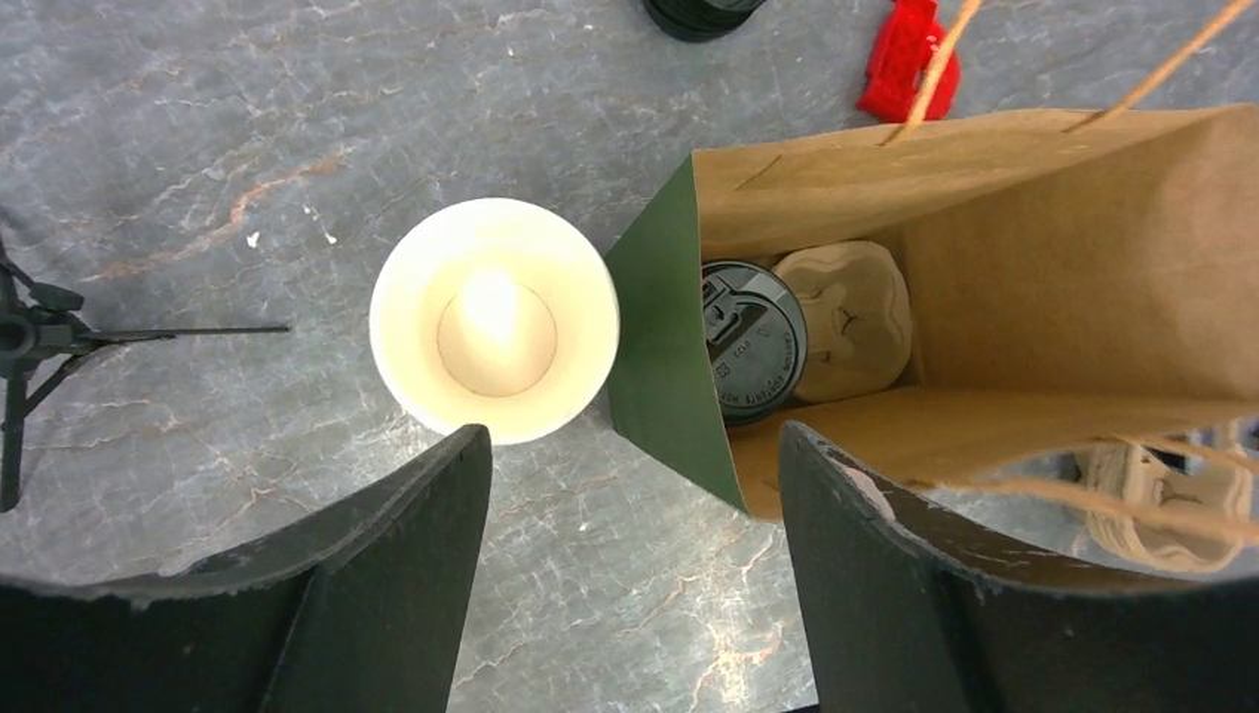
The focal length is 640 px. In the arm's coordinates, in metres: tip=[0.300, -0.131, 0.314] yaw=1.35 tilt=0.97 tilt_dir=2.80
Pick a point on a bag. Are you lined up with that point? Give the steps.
Bag: at (1060, 219)
Where the gripper would land, going straight down: (556, 420)
Offset right in the image ≈ 0.229 m
Offset up in the image ≈ 0.098 m
Image right, in the arm's axes = (cos(yaw), sin(yaw)) = (cos(1.35), sin(1.35)) = (0.219, 0.976)
Image up, in the arm's axes = (-sin(yaw), cos(yaw)) = (-0.976, 0.219)
Move = offset right × image right + offset up × image up = 0.229 × (0.219, 0.976) + 0.098 × (-0.976, 0.219) = (-0.045, 0.245) m
Goal = tip + move = (0.300, -0.131) + (-0.045, 0.245) = (0.255, 0.114) m
Distance to move = √((-0.045)² + 0.245²) = 0.249 m
Lined up (within 0.02 m)? 0.249 ≥ 0.02, so no
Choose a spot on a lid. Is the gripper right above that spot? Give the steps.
Lid: at (753, 318)
Where the gripper would land, going straight down: (556, 420)
Offset right in the image ≈ 0.094 m
Offset up in the image ≈ 0.054 m
Image right, in the arm's axes = (cos(yaw), sin(yaw)) = (cos(1.35), sin(1.35)) = (0.219, 0.976)
Image up, in the arm's axes = (-sin(yaw), cos(yaw)) = (-0.976, 0.219)
Move = offset right × image right + offset up × image up = 0.094 × (0.219, 0.976) + 0.054 × (-0.976, 0.219) = (-0.032, 0.104) m
Goal = tip + move = (0.300, -0.131) + (-0.032, 0.104) = (0.268, -0.027) m
Distance to move = √((-0.032)² + 0.104²) = 0.109 m
Lined up (within 0.02 m)? 0.109 ≥ 0.02, so no
